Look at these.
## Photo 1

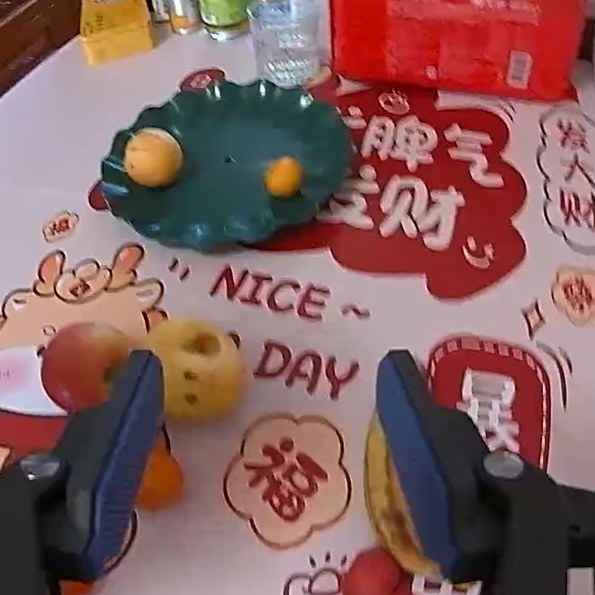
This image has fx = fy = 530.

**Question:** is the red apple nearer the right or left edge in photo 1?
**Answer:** left

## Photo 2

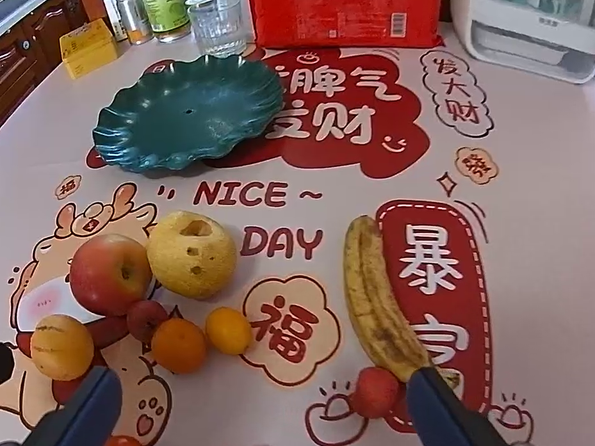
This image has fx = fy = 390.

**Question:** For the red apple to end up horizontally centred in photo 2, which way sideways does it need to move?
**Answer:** right

